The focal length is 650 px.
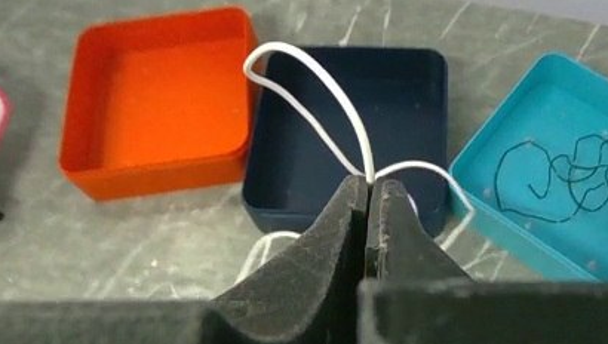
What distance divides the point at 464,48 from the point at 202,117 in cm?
29.5

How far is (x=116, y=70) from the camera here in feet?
2.462

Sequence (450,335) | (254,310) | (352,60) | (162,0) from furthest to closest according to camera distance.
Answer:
(162,0) → (352,60) → (254,310) → (450,335)

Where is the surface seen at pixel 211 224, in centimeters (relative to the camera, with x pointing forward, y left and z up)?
(65.2, 8.7, -5.0)

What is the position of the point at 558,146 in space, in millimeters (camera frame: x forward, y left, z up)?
(617, -255, 25)

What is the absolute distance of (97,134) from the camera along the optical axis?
710 millimetres

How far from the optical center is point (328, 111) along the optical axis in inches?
26.78

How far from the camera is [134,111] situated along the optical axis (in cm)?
72.3

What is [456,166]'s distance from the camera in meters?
0.579

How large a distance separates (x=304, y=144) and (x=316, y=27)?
0.512ft

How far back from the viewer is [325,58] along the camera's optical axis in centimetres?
67.2

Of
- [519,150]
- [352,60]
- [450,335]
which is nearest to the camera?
[450,335]

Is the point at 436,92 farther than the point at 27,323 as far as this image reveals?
Yes

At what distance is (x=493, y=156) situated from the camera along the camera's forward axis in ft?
2.045

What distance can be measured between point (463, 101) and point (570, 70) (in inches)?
4.51

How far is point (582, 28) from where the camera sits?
67.7 centimetres

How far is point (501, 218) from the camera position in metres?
0.546

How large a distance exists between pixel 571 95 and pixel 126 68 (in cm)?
49.0

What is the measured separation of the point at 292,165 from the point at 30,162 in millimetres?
279

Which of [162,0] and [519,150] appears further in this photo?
[162,0]

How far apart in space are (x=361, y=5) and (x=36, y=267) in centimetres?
43.5

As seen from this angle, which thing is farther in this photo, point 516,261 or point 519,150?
point 519,150

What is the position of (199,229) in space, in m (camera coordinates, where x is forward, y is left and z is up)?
(0.652, 0.098, -0.054)
